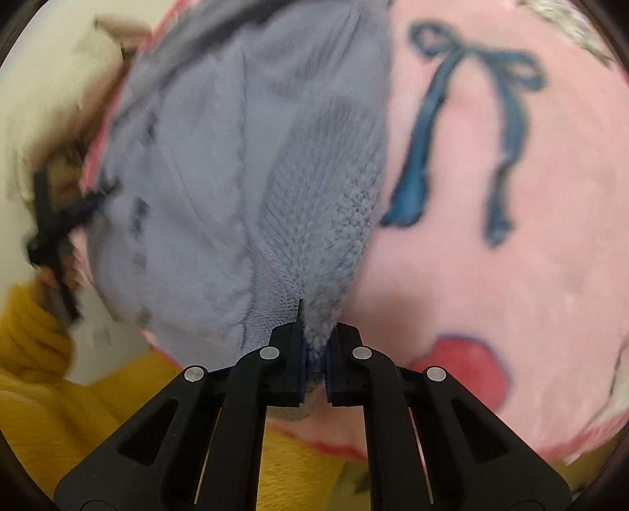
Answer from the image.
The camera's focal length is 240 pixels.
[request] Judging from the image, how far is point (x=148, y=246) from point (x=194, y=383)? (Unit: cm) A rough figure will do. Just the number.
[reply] 18
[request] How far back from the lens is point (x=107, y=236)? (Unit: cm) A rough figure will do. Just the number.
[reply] 24
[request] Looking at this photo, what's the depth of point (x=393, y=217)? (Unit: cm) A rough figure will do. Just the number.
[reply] 13
